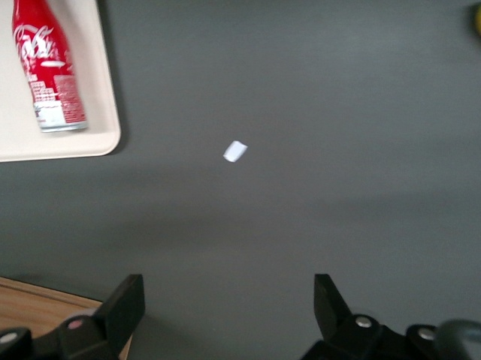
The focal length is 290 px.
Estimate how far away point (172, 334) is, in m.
0.491
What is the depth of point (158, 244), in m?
0.443
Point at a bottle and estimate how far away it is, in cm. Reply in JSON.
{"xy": [39, 37], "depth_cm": 32.5}
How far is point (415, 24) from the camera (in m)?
0.365
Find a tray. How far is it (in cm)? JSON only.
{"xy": [22, 140], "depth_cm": 39.6}
